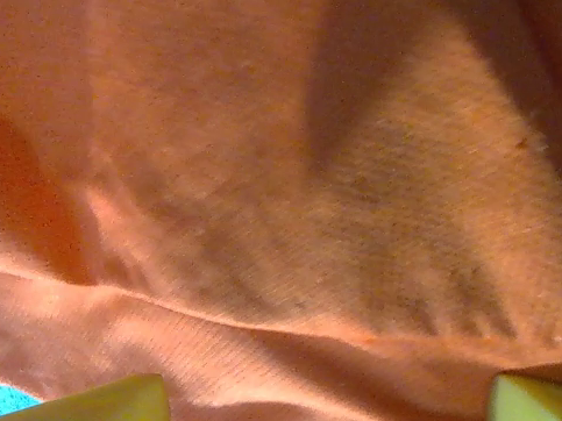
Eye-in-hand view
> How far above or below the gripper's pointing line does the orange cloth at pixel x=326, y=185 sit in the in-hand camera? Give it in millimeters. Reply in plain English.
In the wrist camera image, the vertical offset of the orange cloth from the gripper's pointing line is 43 mm up.
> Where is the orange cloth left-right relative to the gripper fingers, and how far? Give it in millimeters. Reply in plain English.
The sideways correction needed to align the end effector with the orange cloth is 1 mm left.
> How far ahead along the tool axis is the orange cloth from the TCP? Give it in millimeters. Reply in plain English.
Moving straight along its axis, the tool tip reaches the level of the orange cloth after 8 mm.
